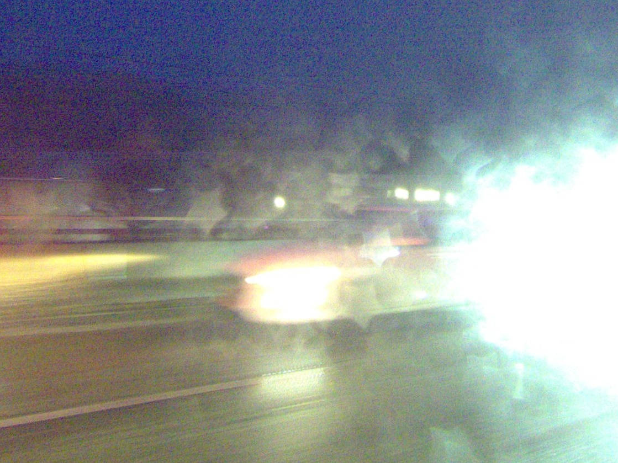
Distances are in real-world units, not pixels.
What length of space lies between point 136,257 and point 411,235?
3.70 metres

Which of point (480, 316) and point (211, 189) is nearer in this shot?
point (480, 316)

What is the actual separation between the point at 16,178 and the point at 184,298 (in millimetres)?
46723

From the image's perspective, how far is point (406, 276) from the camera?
6.61m

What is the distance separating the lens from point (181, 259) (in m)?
7.77

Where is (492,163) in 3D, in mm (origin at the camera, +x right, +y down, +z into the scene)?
(21571, -7760, 64593)

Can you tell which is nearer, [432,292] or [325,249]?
[325,249]

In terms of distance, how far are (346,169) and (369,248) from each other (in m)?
70.2

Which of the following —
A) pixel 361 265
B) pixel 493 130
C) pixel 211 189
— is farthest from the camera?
pixel 211 189

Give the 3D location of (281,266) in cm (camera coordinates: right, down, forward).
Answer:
(-32, 40, 658)

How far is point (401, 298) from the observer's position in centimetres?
661

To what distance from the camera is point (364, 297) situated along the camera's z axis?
6.40 meters

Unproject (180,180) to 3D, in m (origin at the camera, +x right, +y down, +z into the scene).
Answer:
(-8.42, -3.18, 35.17)

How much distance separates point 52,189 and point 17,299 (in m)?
48.7

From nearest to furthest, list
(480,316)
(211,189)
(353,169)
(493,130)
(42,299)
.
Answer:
(42,299)
(480,316)
(493,130)
(211,189)
(353,169)

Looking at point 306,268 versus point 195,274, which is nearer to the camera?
point 306,268

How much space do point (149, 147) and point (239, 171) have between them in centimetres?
616

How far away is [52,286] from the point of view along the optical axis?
22.2 ft

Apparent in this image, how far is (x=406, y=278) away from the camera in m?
6.61

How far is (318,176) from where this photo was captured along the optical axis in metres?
77.9

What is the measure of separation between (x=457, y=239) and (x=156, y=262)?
4.11 m

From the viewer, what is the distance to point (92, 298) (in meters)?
6.97

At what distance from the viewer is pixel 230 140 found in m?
36.2
